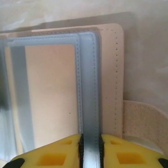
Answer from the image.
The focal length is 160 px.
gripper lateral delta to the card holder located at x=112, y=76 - 0.011 metres right
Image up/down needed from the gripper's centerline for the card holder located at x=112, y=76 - up
